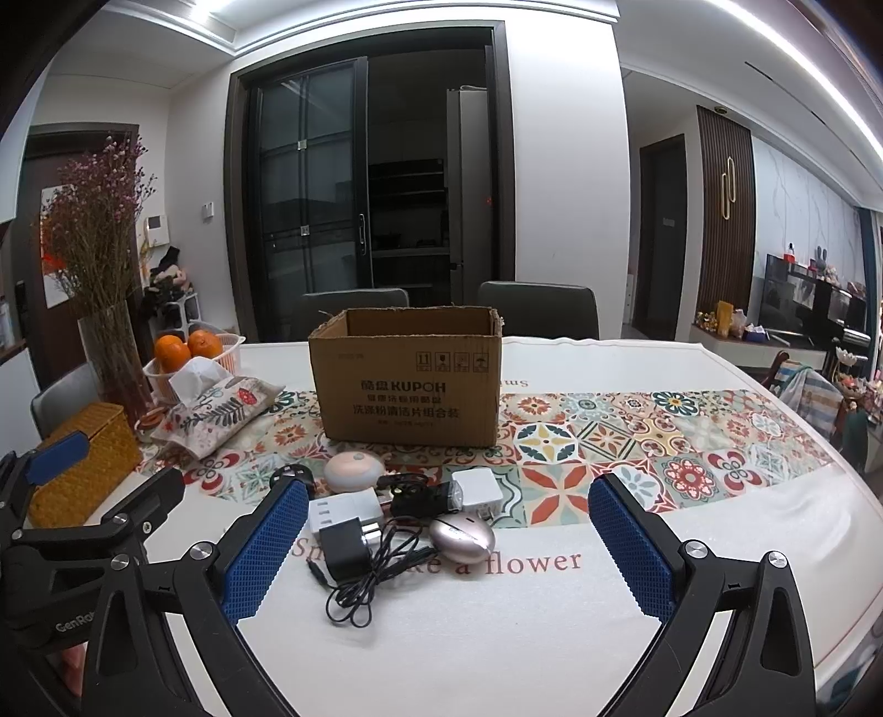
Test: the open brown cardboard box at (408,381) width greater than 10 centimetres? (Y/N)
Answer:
Y
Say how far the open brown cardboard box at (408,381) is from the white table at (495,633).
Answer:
27.9 centimetres
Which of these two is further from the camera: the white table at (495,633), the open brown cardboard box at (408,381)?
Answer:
the open brown cardboard box
